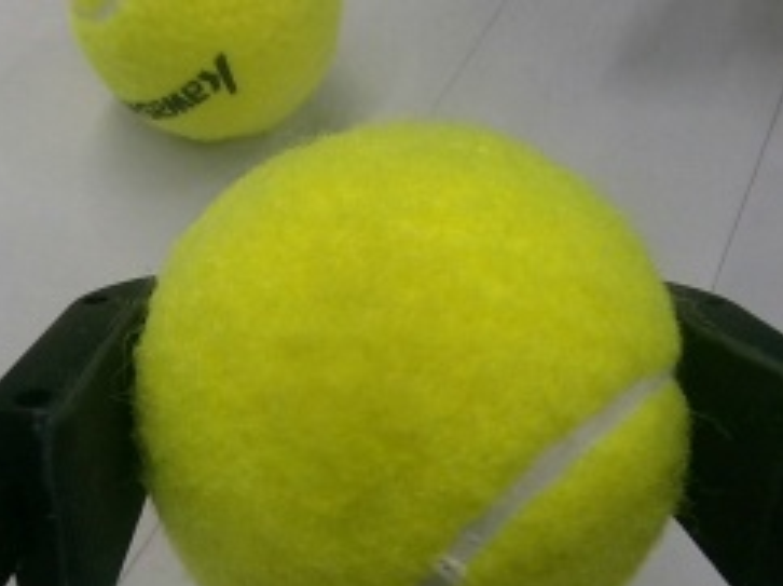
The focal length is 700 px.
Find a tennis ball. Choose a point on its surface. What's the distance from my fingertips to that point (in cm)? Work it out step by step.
Where the fingertips would meet: at (380, 358), depth ≈ 10.8 cm
Tennis ball: at (412, 412), depth ≈ 7.2 cm
Forward = object depth - fingertip depth = 7.2 - 10.8 = -3.6 cm
Right of the fingertips ≈ 0.2 cm
Down from the fingertips ≈ 0.7 cm
Total distance = sqrt(forward^2 + right^2 + down^2) = sqrt((-3.6)^2 + 0.2^2 + 0.7^2) = 3.7 cm
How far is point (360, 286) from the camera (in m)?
0.073
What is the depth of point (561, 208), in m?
0.080
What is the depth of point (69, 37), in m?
0.211
